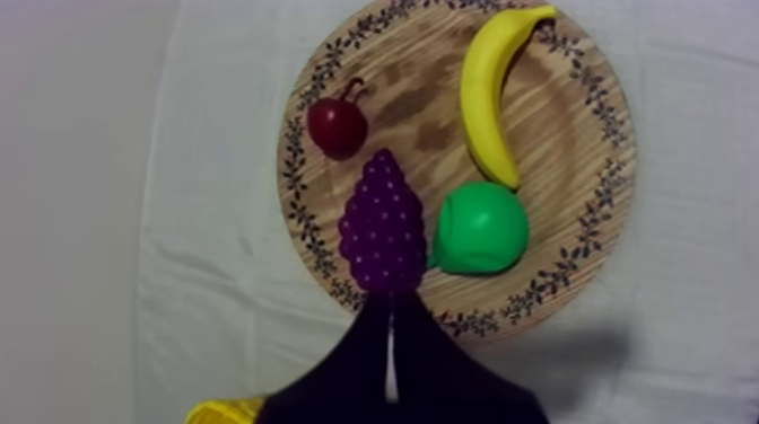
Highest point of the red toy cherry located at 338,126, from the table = 4.8 cm
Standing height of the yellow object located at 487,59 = 4.3 cm
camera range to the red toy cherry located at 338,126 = 37.3 cm
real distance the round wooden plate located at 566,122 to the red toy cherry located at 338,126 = 19.4 cm
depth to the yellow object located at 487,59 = 32.2 cm
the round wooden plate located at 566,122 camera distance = 33.1 cm
